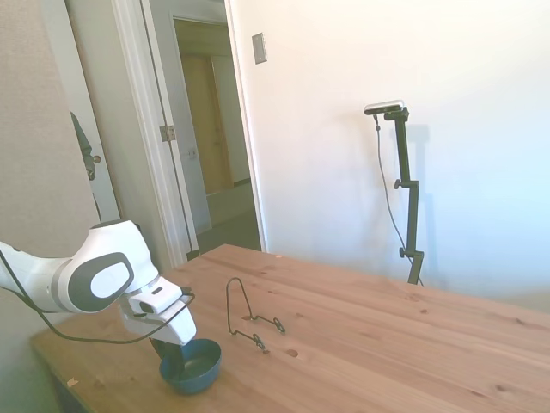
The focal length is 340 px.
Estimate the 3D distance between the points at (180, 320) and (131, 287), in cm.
10.7
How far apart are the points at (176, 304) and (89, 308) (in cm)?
14.9
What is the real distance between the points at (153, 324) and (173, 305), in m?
0.073
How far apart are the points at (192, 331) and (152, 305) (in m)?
0.094
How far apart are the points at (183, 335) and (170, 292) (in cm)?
8.2
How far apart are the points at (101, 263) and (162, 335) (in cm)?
20.0
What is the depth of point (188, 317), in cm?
64.4
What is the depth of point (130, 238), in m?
0.622
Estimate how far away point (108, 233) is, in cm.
59.8
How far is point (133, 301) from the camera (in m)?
0.628
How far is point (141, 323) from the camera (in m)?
0.690
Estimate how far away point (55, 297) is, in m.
0.548
